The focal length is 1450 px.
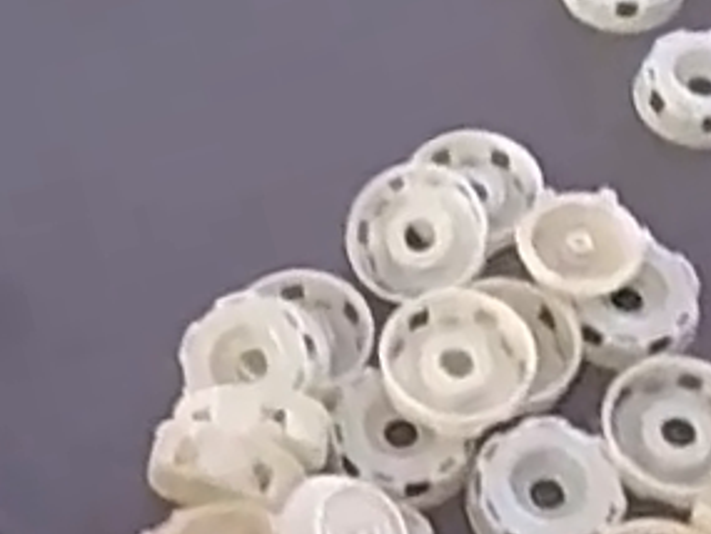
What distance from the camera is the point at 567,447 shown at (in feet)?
1.934

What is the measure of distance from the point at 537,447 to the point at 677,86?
19.9 cm

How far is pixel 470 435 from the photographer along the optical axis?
58.4cm

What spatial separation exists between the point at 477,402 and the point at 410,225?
0.318 ft

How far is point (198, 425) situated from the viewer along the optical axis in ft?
1.797

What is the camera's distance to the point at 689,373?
609 millimetres

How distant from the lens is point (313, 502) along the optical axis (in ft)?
1.783

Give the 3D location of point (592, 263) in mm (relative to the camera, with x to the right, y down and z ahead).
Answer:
(99, -2, 622)

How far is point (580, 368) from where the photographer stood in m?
0.619

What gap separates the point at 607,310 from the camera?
62.0 centimetres

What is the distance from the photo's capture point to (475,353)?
602 mm

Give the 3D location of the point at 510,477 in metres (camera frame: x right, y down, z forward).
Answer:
(0.061, 0.084, 0.584)

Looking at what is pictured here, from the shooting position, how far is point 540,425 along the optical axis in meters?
0.592

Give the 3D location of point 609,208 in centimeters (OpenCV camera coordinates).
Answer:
(10.8, -2.5, 63.0)
